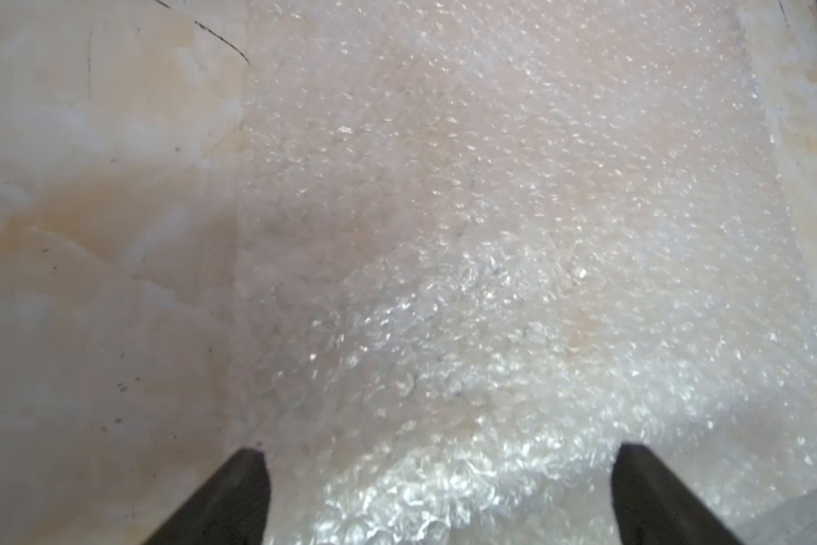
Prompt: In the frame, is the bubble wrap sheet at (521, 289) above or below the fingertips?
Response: above

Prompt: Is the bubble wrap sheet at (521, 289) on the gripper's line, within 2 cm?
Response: no

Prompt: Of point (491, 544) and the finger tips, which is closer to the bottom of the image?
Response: point (491, 544)

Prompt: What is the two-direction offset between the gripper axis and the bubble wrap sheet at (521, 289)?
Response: right: 3.6 cm and down: 2.9 cm

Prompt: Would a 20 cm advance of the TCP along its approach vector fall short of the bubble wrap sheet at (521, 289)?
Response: no

